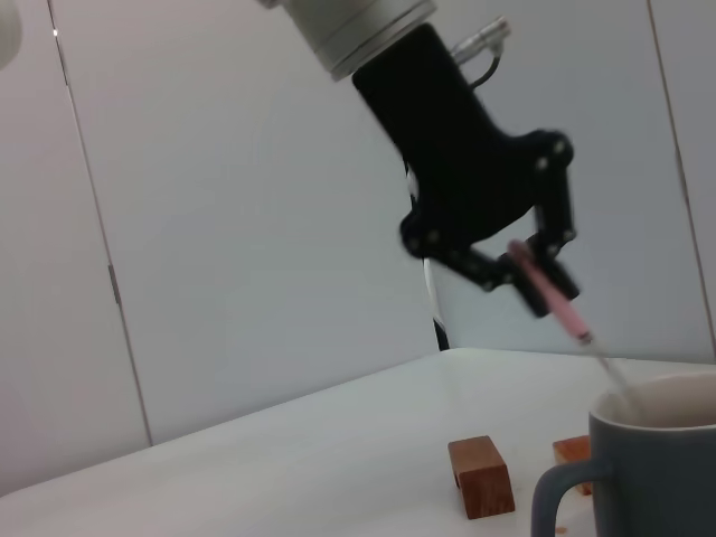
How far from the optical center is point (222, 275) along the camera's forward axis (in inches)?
33.37

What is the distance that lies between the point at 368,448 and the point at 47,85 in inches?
21.37

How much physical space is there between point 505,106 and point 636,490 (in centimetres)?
60.9

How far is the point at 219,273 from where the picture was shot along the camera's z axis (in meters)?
0.847

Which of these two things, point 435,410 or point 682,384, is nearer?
point 682,384

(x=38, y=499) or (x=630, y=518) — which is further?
(x=38, y=499)

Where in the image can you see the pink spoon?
(565, 308)

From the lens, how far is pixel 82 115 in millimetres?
786

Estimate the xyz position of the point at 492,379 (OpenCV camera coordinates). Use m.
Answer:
(0.142, 0.122, 0.755)

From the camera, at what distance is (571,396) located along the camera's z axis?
0.636 m

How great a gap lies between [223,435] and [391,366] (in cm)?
27.6

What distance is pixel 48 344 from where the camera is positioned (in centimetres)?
76.2

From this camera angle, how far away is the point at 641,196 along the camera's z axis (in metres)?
0.680

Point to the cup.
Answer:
(660, 449)

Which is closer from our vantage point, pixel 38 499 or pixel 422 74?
pixel 422 74

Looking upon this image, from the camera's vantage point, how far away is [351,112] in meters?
0.933

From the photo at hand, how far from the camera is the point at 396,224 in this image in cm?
95.7

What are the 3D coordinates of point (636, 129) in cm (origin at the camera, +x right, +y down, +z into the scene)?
(26.5, -13.8, 66.9)

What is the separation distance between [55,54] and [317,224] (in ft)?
1.197
